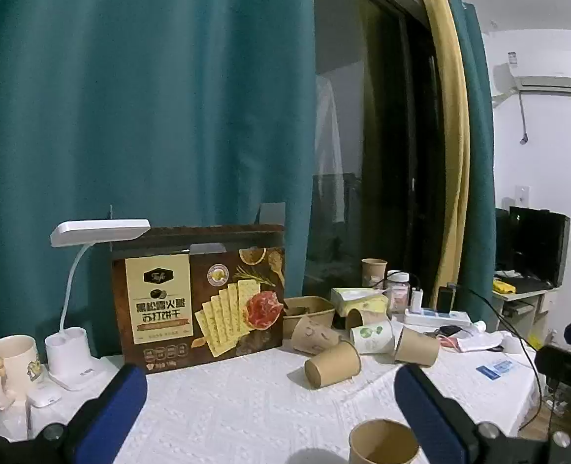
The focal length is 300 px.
> What distance separates the spot at pixel column 417, row 213 from the white tablecloth seen at column 224, row 436, in mm?
Around 1209 millimetres
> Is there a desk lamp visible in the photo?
Yes, there is.
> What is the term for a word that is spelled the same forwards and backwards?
Such a word is called a palindrome.
> Between the white desk lamp seen at column 76, row 337 and the white tablecloth seen at column 224, row 436, which is nearer the lens?
The white tablecloth
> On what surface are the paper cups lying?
A white-covered table
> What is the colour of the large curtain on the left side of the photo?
Teal
